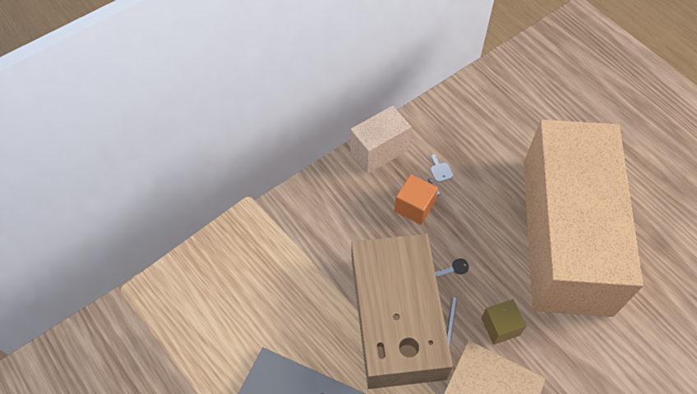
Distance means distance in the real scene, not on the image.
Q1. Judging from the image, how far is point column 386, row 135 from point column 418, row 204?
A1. about 11.3 cm

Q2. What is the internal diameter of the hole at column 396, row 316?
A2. about 0.9 cm

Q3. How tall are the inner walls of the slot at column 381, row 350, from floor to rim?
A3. about 1.7 cm

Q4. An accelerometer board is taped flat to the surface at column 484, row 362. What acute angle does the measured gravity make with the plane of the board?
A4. about 65 degrees

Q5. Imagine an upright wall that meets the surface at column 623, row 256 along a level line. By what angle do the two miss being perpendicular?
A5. about 0 degrees

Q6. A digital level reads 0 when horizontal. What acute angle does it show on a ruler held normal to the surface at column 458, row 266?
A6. about 90 degrees

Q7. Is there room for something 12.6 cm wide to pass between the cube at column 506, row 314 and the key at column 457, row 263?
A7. no

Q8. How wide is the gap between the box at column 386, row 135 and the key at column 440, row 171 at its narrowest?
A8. about 3.6 cm

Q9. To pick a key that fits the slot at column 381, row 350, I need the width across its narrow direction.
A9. about 0.9 cm

